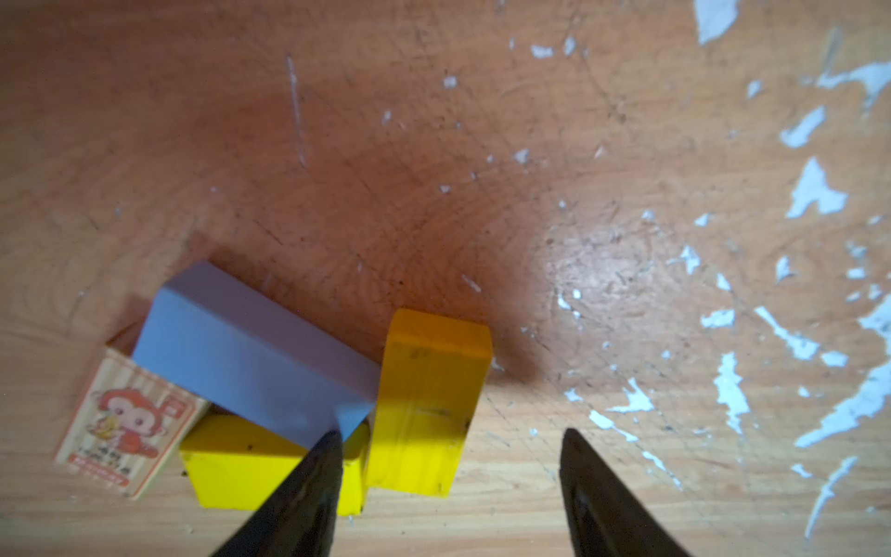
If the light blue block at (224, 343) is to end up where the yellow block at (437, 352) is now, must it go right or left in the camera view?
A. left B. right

B

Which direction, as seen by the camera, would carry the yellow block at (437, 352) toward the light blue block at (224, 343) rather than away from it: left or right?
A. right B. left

B

